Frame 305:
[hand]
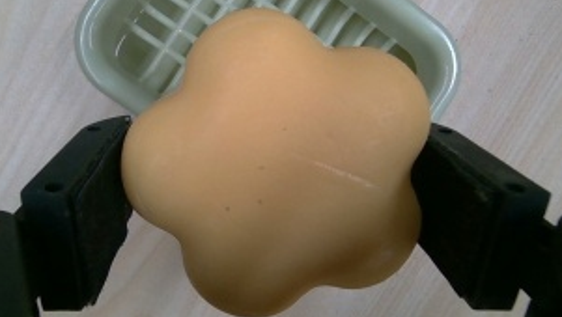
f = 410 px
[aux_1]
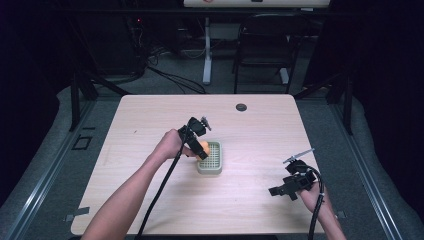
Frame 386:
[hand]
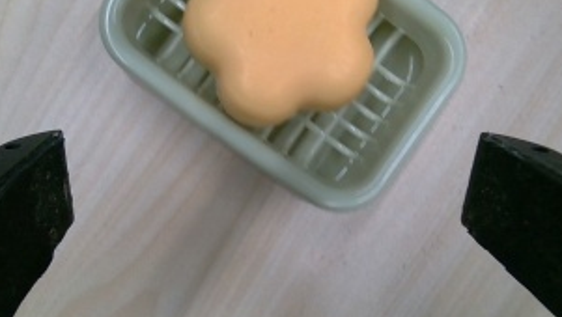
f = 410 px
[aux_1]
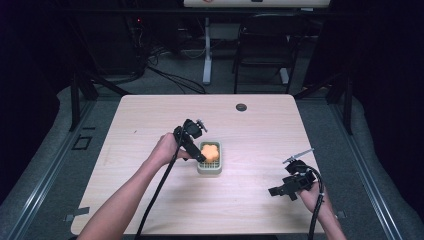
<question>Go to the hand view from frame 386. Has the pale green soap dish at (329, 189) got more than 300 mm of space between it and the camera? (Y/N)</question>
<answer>N</answer>
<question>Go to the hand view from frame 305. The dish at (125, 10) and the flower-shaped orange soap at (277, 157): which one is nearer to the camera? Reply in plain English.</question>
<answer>The flower-shaped orange soap is nearer the lens.</answer>
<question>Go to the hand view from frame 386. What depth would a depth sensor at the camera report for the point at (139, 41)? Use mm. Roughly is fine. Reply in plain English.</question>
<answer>Looks like 149 mm.</answer>
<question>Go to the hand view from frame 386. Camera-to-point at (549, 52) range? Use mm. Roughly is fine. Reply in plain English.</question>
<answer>It's roughly 192 mm from the lens.</answer>
